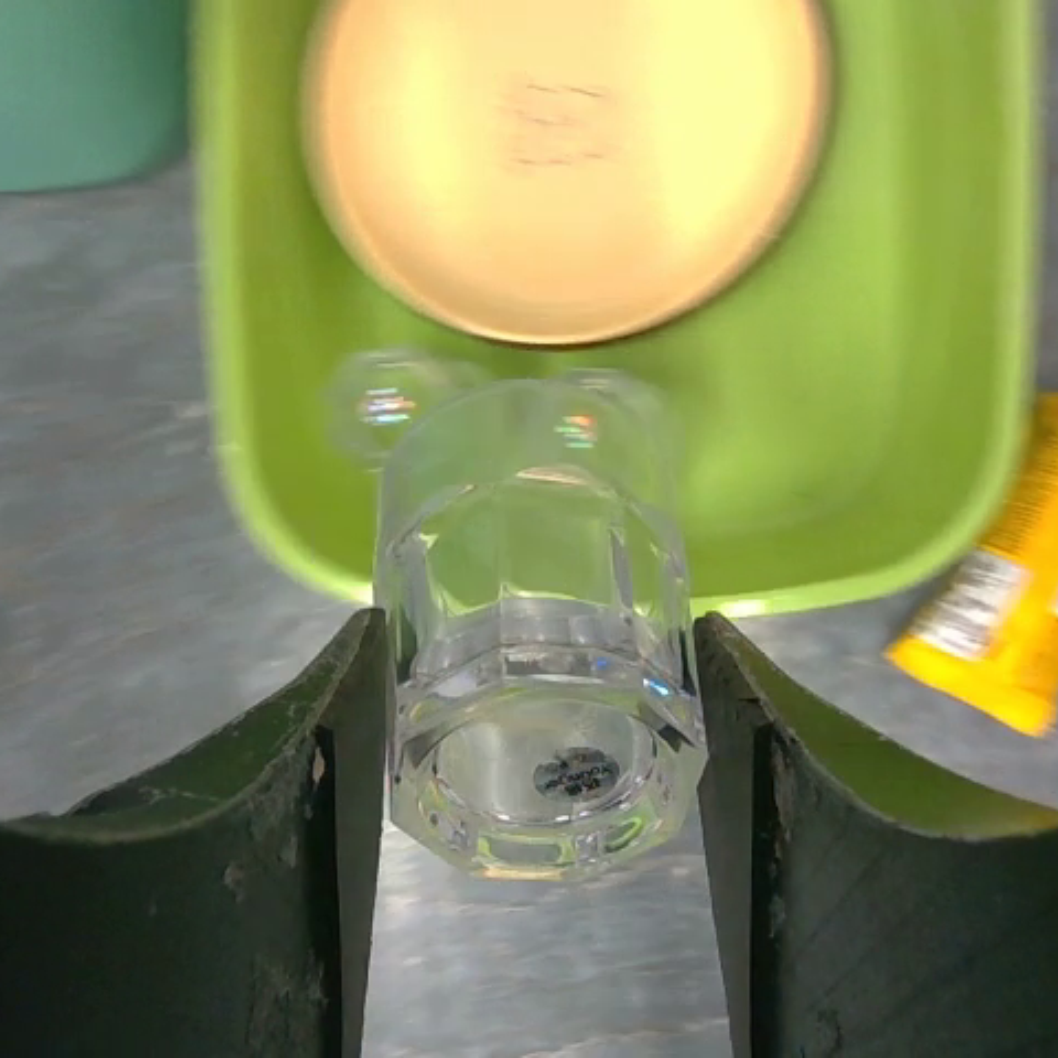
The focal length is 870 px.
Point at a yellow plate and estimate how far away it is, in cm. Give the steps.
Location: (554, 175)
Edge pixels: (311, 171), (807, 171)
Size in pixels = 807 - 311 = 496 px
Real size ≈ 19.4 cm
Distance = focal length * real size / size in pixels = 870 * 19.4 / 496 = 34.0 cm
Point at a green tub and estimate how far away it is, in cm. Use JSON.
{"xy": [849, 391], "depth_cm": 35.6}
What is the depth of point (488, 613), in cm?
12.3
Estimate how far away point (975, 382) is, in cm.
29.8
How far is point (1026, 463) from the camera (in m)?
0.337
